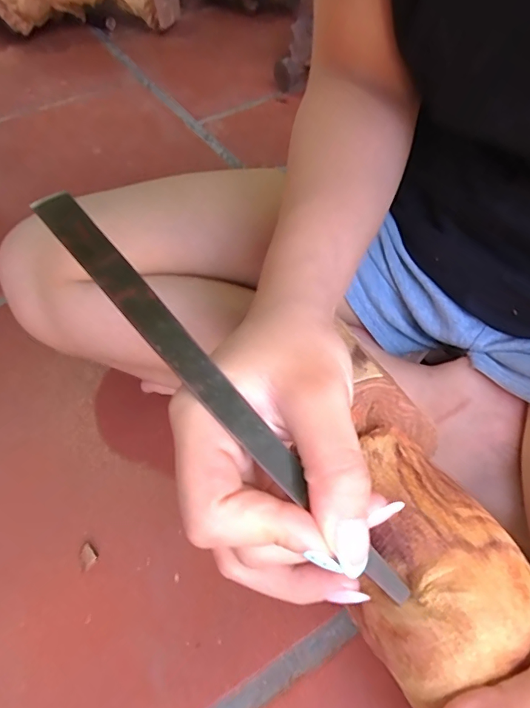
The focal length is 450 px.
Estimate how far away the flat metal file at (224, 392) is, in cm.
16.6
